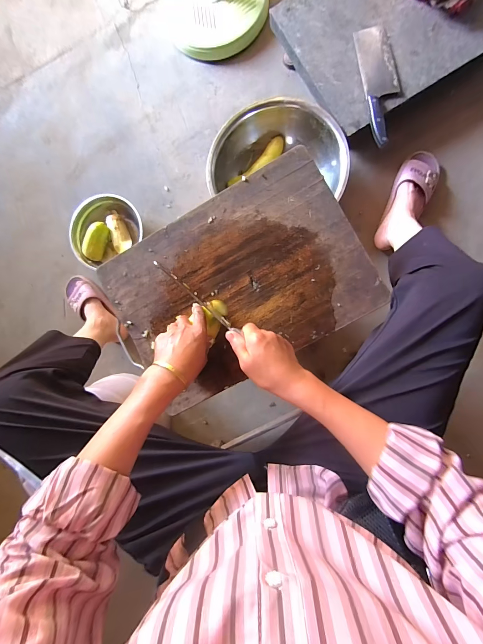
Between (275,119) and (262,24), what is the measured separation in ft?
1.301

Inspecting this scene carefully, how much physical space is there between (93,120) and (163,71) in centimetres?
27.5

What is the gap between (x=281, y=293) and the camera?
48.7 centimetres

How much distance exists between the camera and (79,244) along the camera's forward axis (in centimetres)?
83.7

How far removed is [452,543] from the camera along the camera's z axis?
24.1 centimetres

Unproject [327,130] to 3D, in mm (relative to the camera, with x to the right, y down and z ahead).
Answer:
(213, -473, 676)

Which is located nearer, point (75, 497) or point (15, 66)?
point (75, 497)

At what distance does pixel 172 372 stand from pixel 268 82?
3.165 ft

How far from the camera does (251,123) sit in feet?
2.285

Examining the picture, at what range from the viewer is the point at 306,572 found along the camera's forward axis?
19.3 cm

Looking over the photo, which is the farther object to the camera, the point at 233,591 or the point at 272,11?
the point at 272,11

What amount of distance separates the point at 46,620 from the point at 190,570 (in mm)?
110

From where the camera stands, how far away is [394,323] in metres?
0.418

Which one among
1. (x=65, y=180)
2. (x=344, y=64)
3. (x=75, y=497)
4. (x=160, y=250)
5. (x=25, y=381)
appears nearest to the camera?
(x=75, y=497)

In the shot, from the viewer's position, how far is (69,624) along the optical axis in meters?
0.235

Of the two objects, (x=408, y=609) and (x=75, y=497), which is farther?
(x=75, y=497)

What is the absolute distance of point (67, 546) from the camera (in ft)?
0.874

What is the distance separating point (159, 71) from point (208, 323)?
922 mm

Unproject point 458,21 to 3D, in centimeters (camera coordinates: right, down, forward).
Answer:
(52.5, -72.4, 66.0)

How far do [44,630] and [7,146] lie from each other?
1275 millimetres

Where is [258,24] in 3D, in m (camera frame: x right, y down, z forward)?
(0.049, -0.884, 0.813)

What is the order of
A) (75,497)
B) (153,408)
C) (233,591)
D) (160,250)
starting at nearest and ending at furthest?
(233,591), (75,497), (153,408), (160,250)

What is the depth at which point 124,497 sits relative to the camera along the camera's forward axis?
0.299m
